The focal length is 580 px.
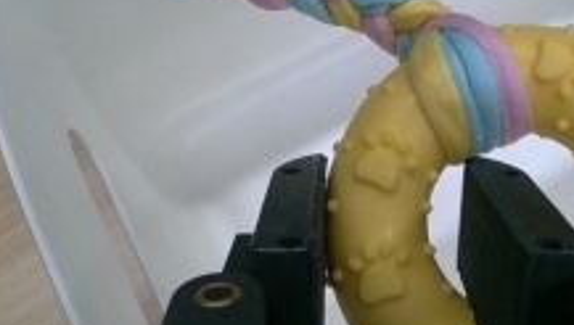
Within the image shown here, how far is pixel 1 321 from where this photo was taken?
0.271 meters

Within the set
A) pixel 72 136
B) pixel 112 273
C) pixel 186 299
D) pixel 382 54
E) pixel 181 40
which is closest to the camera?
pixel 186 299

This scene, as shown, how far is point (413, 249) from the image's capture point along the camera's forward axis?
0.086 m

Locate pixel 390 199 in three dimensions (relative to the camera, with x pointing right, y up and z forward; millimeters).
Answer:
(16, -6, 86)

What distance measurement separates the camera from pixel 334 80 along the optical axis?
0.946 ft

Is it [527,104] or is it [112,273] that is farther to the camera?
[112,273]

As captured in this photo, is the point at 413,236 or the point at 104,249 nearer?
the point at 413,236

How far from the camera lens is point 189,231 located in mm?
268

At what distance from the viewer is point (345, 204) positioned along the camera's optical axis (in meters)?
0.088

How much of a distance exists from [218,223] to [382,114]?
191 mm

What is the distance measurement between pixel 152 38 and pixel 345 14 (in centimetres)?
14.2

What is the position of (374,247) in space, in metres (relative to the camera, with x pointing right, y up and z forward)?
(0.013, -0.013, 0.085)

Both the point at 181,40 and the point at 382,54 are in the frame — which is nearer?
the point at 181,40

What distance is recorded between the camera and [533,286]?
7.0cm

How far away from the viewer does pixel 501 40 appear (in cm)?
8.8

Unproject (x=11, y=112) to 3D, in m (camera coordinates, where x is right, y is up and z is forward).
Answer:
(-0.064, 0.012, 0.141)

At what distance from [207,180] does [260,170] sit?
0.083 ft

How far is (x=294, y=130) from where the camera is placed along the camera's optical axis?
0.282 meters

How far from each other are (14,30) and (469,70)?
12.9 centimetres

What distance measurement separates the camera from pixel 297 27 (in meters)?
0.279

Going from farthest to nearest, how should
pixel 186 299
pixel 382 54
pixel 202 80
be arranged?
1. pixel 382 54
2. pixel 202 80
3. pixel 186 299
